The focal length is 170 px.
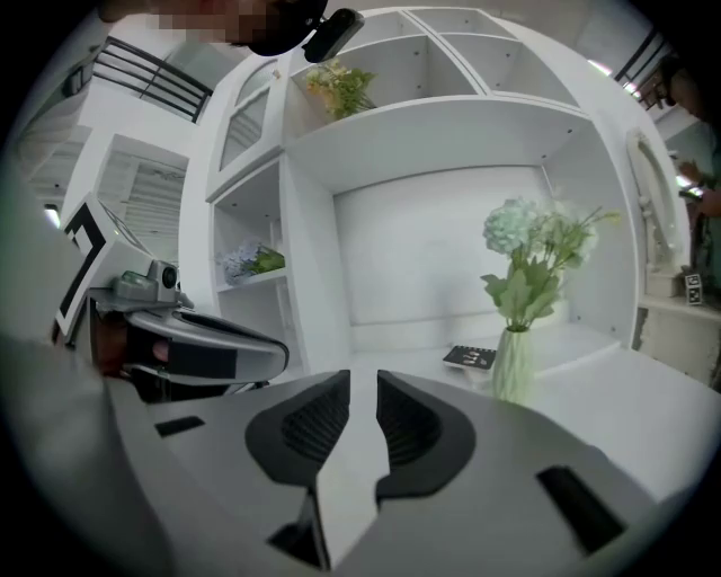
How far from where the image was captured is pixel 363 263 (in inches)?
19.89

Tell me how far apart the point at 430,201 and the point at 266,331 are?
654 millimetres

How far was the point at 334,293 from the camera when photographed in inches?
17.22

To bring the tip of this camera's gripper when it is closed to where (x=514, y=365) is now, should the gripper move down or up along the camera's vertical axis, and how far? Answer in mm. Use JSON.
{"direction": "down", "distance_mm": 42}

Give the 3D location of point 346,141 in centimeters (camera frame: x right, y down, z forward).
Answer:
(-3.6, -30.1, 28.4)

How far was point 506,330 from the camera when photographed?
0.592 ft

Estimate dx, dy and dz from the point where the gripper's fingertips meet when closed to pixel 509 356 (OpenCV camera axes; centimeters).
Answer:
(18.8, 3.2, 5.8)

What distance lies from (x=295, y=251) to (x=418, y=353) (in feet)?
1.285

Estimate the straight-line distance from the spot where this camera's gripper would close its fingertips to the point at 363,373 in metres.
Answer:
0.308

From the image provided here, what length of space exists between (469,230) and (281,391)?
1.730ft

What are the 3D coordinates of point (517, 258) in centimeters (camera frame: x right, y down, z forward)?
(17.0, -3.3, 14.9)

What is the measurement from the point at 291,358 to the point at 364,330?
0.242m

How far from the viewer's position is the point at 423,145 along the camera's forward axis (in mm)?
313

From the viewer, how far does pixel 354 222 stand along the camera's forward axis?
1.650ft

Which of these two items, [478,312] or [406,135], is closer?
[406,135]

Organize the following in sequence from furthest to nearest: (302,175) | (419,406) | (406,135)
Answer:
(302,175) → (406,135) → (419,406)

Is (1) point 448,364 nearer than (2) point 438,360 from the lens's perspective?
Yes

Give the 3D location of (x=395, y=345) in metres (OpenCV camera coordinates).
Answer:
(0.094, 0.167, 0.481)

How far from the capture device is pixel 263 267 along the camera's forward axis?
362mm

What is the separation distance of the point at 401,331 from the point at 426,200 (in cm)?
38.8

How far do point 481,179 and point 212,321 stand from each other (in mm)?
649

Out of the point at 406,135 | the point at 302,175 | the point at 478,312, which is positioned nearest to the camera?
the point at 406,135

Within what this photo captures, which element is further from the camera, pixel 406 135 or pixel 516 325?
pixel 406 135

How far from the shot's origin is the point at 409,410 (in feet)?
0.232

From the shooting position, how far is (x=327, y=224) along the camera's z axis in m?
0.445

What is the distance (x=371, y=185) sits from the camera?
1.574 ft

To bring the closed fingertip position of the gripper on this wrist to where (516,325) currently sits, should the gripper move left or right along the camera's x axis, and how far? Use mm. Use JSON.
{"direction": "right", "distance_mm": 195}
